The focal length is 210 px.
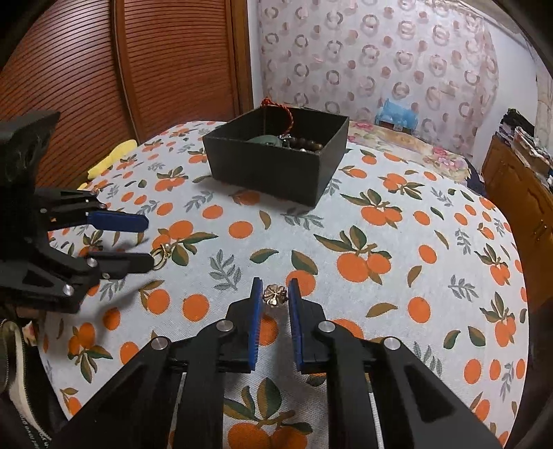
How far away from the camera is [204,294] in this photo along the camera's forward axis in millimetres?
145

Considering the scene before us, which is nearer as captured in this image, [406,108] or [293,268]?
[293,268]

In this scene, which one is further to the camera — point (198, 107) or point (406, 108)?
point (406, 108)

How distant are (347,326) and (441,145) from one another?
2.109 m

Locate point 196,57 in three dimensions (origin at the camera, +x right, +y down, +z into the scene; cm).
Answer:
(-41.0, -91.0, 76.5)

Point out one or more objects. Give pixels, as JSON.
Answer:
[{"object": "wooden slatted door", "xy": [103, 69]}, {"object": "ring", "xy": [162, 254]}]

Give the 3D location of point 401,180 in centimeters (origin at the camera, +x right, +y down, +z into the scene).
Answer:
(15.9, -6.6, 22.9)

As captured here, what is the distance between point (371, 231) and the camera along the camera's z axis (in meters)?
0.177

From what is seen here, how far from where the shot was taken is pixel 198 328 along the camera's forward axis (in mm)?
128

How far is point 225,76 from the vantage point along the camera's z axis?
100.1cm

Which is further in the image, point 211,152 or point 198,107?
point 198,107

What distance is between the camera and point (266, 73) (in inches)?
69.68

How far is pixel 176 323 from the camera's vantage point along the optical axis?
0.130 m

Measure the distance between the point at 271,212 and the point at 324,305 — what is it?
0.100 meters

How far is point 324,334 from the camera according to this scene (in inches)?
2.92

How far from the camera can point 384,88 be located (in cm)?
138.0

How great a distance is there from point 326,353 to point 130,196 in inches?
11.48

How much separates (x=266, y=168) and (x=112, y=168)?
348mm
